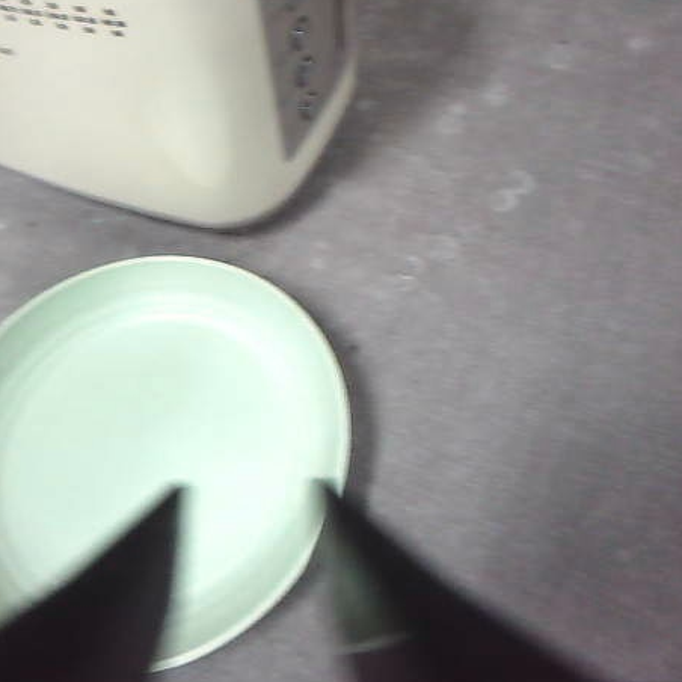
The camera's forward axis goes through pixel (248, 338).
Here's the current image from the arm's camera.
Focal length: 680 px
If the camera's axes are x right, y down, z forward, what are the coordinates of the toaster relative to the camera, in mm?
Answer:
(-27, -102, 292)
